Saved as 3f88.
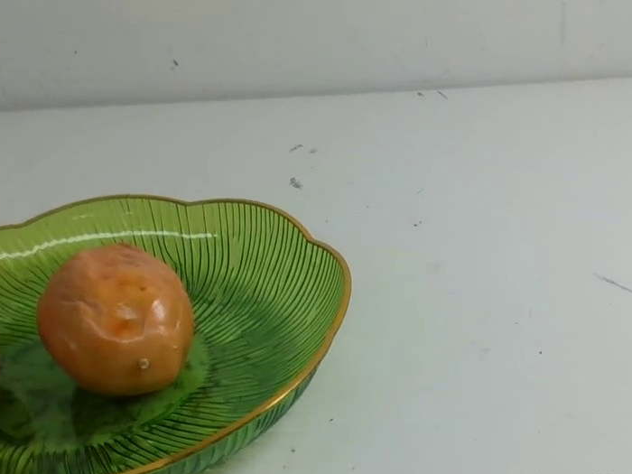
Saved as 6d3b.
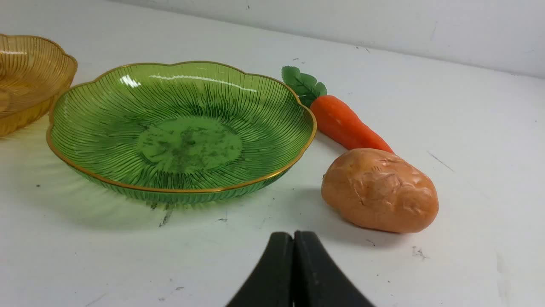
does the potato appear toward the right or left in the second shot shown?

right

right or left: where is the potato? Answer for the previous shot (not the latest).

left

